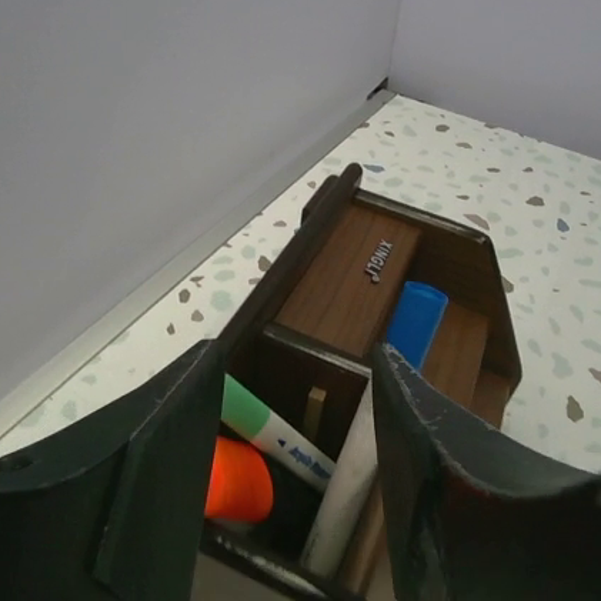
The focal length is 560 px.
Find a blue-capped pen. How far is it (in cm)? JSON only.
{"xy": [414, 323], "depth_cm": 18.2}
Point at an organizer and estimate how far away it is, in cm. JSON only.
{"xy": [354, 274], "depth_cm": 24.7}
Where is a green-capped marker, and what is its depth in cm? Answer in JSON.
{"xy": [277, 434], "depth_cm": 19.1}
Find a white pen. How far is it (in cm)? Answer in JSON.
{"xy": [347, 488], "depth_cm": 18.2}
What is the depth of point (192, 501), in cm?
11.3
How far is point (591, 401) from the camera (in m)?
0.364
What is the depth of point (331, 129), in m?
0.614
